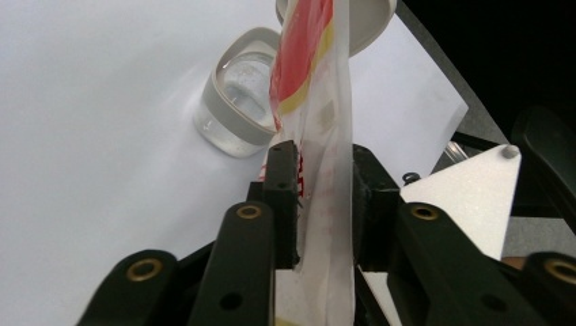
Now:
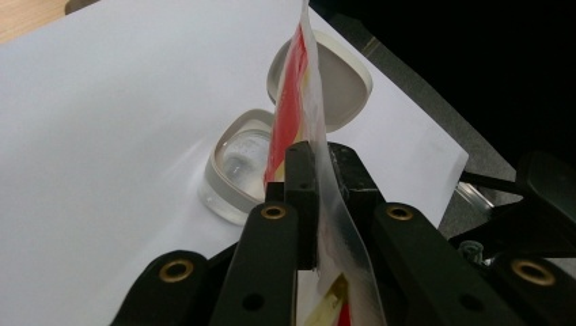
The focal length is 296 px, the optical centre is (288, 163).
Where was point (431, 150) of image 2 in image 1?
[432, 98]
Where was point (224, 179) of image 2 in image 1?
[227, 101]
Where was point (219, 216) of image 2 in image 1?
[214, 147]
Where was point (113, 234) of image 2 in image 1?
[103, 156]
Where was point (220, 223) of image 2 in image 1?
[216, 154]
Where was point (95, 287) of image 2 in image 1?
[86, 208]
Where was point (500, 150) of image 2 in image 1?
[492, 111]
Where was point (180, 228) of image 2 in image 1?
[173, 156]
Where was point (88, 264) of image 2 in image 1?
[78, 184]
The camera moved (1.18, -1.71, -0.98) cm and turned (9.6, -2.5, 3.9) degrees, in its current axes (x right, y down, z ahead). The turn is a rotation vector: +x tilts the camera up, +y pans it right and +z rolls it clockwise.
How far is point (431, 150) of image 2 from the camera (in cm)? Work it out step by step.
In image 1: (432, 98)
Lens distortion: small
Without the rotation = (432, 98) rotated by (-9.6, 2.5, -3.9) degrees = (441, 138)
Parallax in y = 138 − 150 = -12 px
Pixels from centre = 138 − 163 = -25 px
Depth = (focal length × move down − pixels from centre × move ahead) / parallax = (296 × (-1.71) − (-25) × (-0.98)) / (-12) = (-506.16 − 24.5) / (-12) = -530.66 / (-12) = 44.2 cm
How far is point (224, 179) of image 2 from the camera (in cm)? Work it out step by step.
In image 1: (227, 101)
Lens distortion: small
Without the rotation = (227, 101) rotated by (-9.6, 2.5, -3.9) degrees = (239, 155)
Parallax in y = 155 − 179 = -24 px
Pixels from centre = 155 − 163 = -8 px
Depth = (focal length × move down − pixels from centre × move ahead) / parallax = (296 × (-1.71) − (-8) × (-0.98)) / (-24) = (-506.16 − 7.84) / (-24) = -514 / (-24) = 21.4 cm
